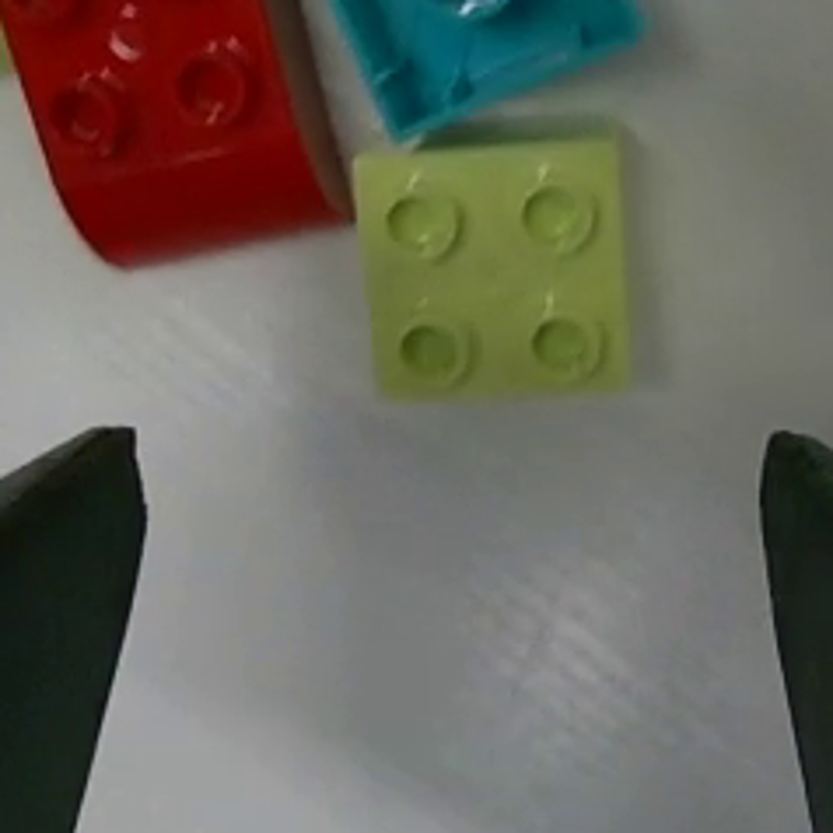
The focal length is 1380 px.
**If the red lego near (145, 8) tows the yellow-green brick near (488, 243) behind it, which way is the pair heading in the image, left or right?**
left

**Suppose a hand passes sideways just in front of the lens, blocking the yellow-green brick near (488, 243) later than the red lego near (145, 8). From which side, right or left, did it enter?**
left

